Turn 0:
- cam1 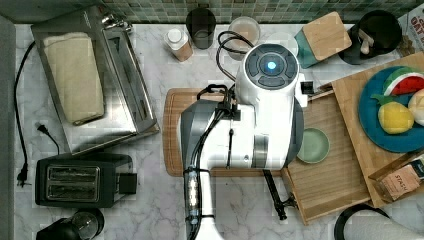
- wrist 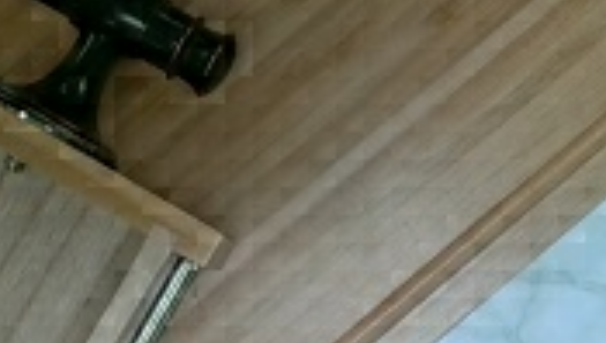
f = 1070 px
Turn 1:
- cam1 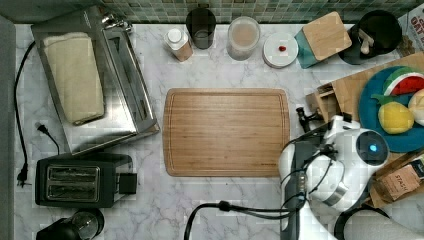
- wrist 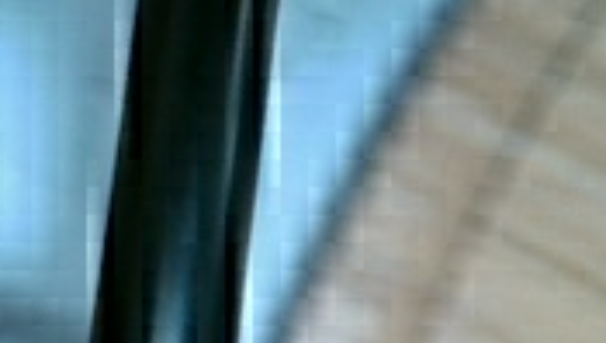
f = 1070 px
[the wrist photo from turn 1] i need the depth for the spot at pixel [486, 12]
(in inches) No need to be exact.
It's roughly 10 inches from the lens.
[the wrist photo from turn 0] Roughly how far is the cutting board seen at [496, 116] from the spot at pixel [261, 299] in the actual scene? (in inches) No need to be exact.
Estimated: 5 inches.
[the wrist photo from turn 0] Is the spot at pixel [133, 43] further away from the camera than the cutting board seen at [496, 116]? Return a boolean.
false
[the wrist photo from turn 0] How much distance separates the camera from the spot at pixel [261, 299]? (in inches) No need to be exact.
17 inches.
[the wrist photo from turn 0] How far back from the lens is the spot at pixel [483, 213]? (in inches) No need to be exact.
17 inches from the camera.
